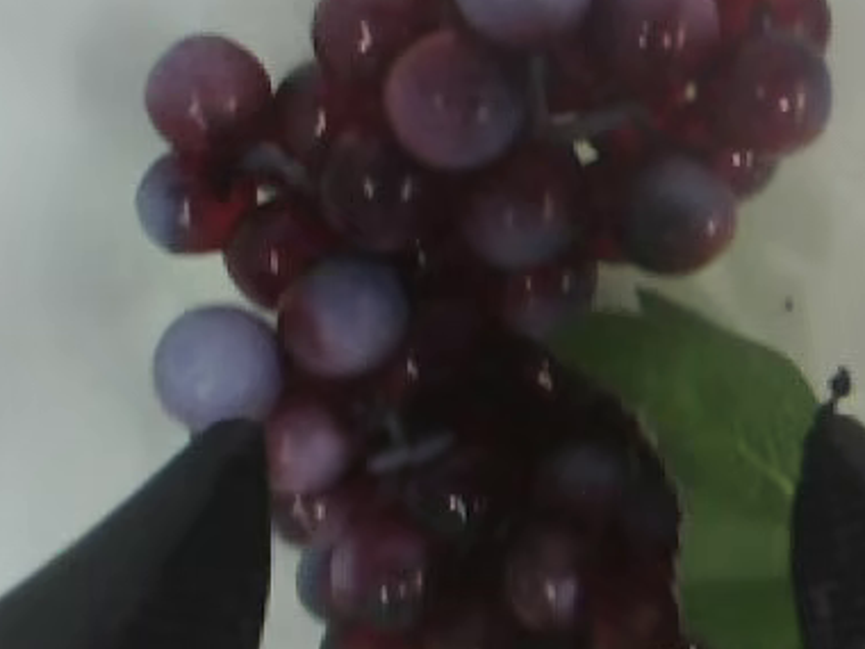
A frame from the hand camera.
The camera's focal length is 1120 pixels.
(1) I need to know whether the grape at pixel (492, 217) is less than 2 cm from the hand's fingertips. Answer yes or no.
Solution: no
